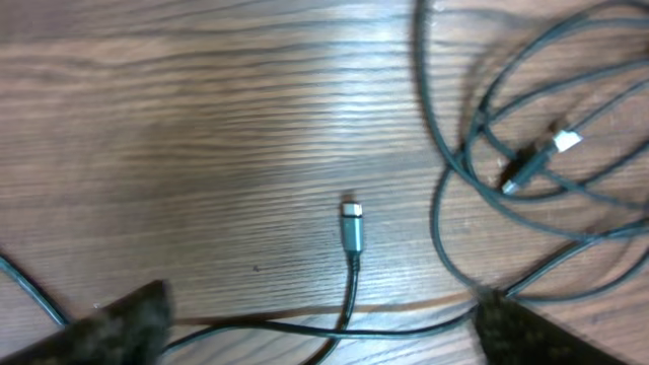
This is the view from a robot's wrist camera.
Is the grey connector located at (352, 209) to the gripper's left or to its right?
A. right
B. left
A
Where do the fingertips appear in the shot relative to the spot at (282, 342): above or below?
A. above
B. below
A
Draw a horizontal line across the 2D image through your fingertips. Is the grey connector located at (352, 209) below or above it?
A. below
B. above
B
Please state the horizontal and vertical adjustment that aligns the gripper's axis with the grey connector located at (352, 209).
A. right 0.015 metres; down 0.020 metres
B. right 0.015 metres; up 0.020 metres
A
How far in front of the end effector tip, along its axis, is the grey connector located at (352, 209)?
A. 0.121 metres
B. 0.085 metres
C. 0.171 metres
B
